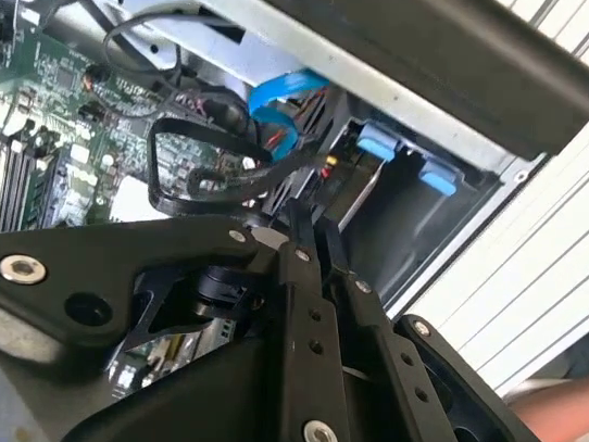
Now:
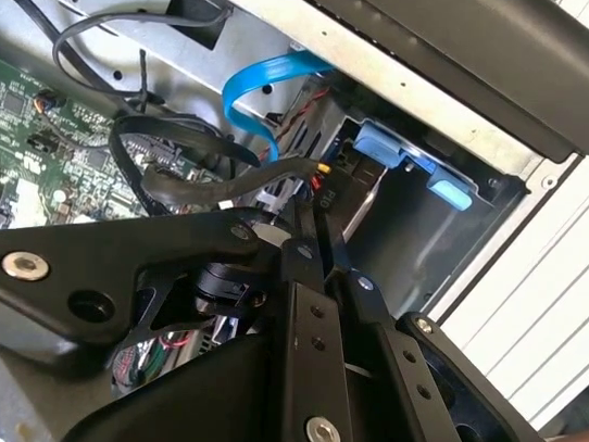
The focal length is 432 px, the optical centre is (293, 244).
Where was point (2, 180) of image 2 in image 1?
[57, 145]
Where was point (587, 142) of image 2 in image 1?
[554, 144]
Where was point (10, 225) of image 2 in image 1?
[66, 185]
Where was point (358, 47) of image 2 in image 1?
[359, 70]
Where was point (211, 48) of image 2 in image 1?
[238, 42]
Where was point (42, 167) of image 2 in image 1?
[92, 134]
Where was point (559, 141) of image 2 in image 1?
[529, 143]
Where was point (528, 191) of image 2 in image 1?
[502, 183]
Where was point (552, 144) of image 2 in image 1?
[523, 145]
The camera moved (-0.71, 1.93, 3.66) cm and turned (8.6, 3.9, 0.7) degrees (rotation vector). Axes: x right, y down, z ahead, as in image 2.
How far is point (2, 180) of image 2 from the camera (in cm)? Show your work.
Match in image 1: (57, 145)
Lens distortion: small
Without the rotation = (57, 145) rotated by (-8.6, -3.9, -0.7) degrees = (22, 212)
Parallax in y = 212 − 180 = 32 px
Pixels from centre = 212 − 244 = -32 px
Depth = (focal length × move down − pixels from centre × move ahead) ÷ parallax = (432 × 1.93 − (-32) × 3.66) ÷ 32 = (833.76 − (-117.12)) ÷ 32 = 950.88 ÷ 32 = 29.7 cm
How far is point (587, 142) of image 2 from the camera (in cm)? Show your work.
Match in image 1: (554, 144)
Lens distortion: small
Without the rotation = (554, 144) rotated by (-8.6, -3.9, -0.7) degrees = (509, 210)
Parallax in x = 509 − 587 = -78 px
Pixels from centre = 509 − 293 = 216 px
Depth = (focal length × move right − pixels from centre × move ahead) ÷ parallax = (432 × (-0.71) − 216 × 3.66) ÷ (-78) = (-306.72 − 790.56) ÷ (-78) = -1097.28 ÷ (-78) = 14.1 cm
